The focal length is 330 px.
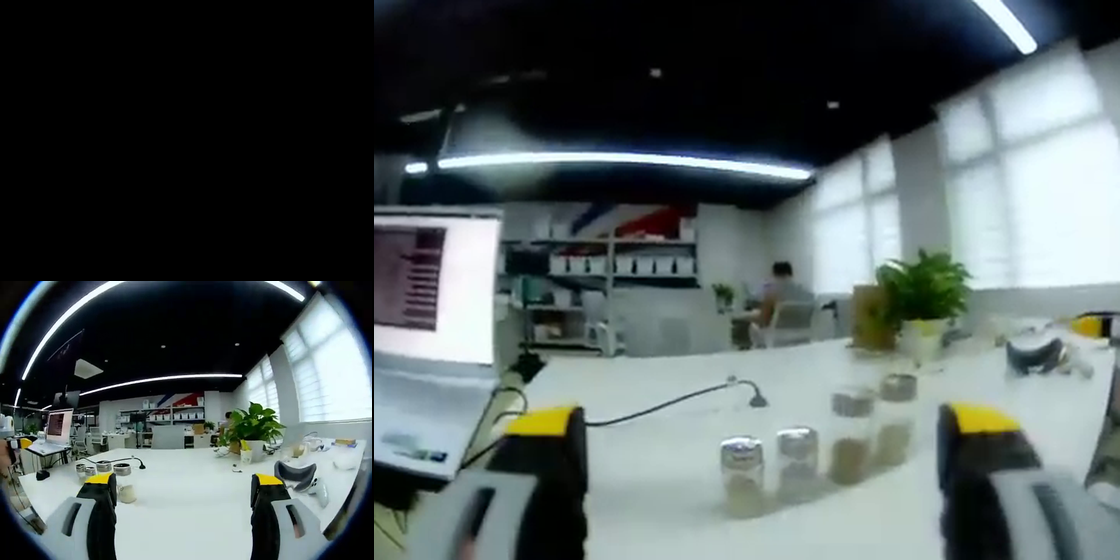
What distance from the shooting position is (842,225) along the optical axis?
4.043 metres

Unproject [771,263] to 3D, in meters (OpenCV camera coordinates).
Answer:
(0.445, -0.316, 5.991)

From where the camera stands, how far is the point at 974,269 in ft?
7.336

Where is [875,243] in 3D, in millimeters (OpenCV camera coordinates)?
(1473, -419, 3465)

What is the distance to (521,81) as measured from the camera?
6.057 feet

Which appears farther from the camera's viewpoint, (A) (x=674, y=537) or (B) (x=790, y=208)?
(B) (x=790, y=208)

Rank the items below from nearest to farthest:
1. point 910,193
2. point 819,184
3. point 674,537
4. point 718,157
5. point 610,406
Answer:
point 674,537 → point 610,406 → point 910,193 → point 718,157 → point 819,184

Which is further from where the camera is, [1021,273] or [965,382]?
[1021,273]

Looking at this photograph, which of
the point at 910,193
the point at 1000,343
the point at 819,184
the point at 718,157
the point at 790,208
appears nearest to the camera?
the point at 1000,343

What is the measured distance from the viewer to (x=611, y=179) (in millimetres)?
4876

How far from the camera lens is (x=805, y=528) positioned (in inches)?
10.03

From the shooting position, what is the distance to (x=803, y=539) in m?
0.237

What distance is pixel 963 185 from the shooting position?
7.512ft

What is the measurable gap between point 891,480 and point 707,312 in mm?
1357

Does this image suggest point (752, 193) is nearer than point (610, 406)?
No

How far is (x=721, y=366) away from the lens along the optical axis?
1.040 metres

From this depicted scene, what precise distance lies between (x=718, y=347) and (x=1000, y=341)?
1264 millimetres

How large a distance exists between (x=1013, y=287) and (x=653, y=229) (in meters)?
5.110

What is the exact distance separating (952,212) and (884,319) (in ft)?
6.903

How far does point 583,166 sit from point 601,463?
16.015 ft

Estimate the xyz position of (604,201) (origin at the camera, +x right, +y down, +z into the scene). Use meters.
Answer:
(-2.462, -1.323, 5.029)

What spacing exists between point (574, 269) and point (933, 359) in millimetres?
5163

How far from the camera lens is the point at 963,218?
7.619 feet
